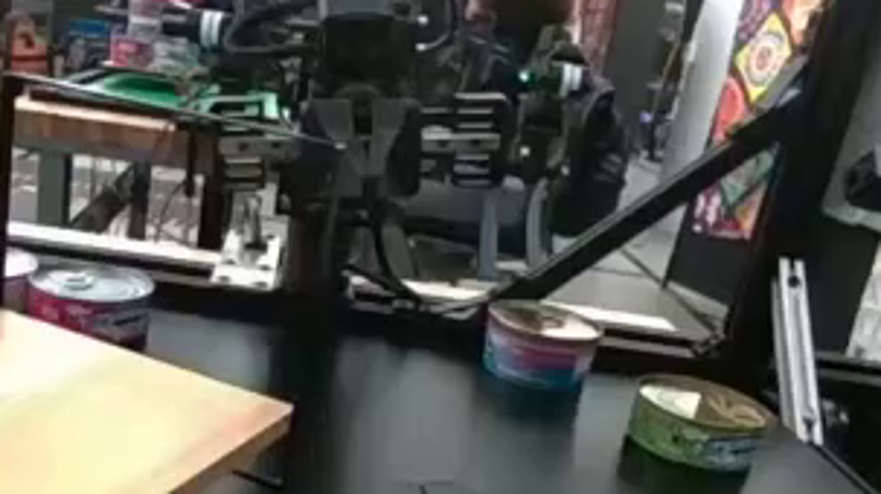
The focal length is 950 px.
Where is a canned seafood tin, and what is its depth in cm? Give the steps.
Position in the image: (82, 297)
Endpoints: (30, 288), (147, 311)
Apparent span = √((147 − 30)² + (311 − 288)²) = 119 px
Actual span ≈ 7.8 cm
Depth = focal length × actual span ÷ apparent span = 950 × 7.8 ÷ 119 = 62.3 cm
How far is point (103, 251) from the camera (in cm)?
81.5
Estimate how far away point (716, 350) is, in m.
0.776
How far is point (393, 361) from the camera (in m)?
0.702
